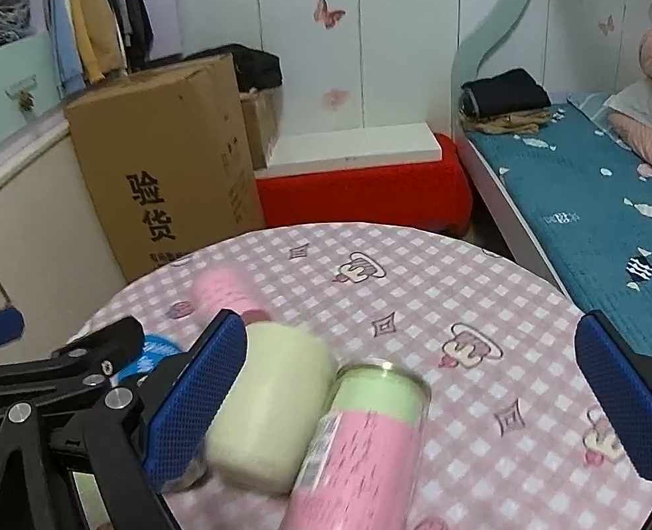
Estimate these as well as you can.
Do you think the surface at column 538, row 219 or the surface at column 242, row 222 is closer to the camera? surface at column 538, row 219
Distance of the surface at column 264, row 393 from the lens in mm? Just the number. 251
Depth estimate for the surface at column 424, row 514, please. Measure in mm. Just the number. 230
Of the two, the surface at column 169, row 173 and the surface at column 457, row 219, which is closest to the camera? surface at column 169, row 173
